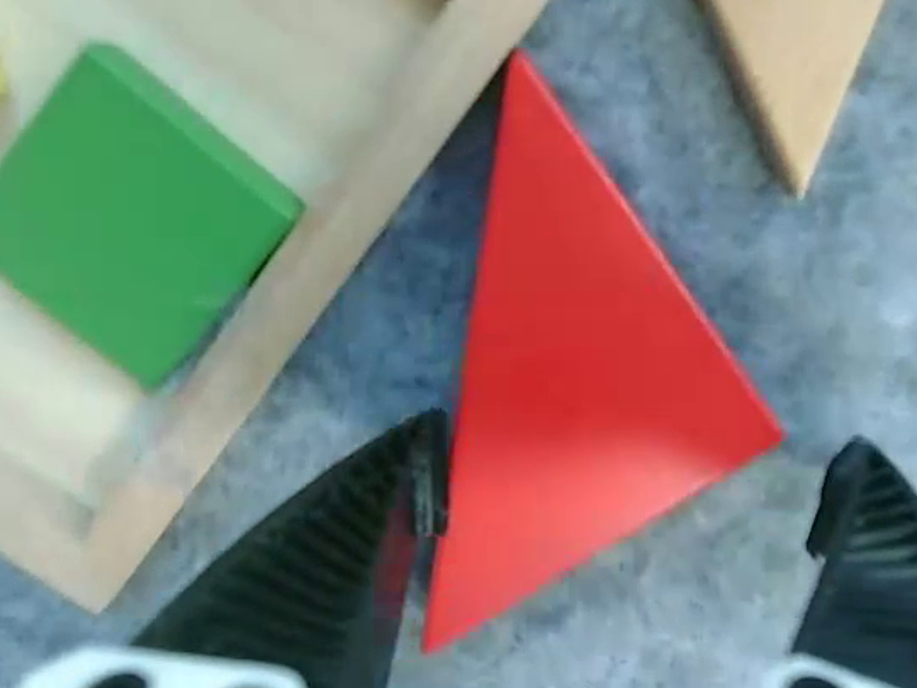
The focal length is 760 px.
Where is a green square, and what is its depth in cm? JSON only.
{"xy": [126, 216], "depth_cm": 10.7}
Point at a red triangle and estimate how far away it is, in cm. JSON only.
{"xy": [608, 406], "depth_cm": 11.2}
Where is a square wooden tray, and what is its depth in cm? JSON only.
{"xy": [333, 21], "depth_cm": 10.7}
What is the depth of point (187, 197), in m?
0.11
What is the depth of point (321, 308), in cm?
11.1
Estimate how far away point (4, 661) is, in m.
0.14
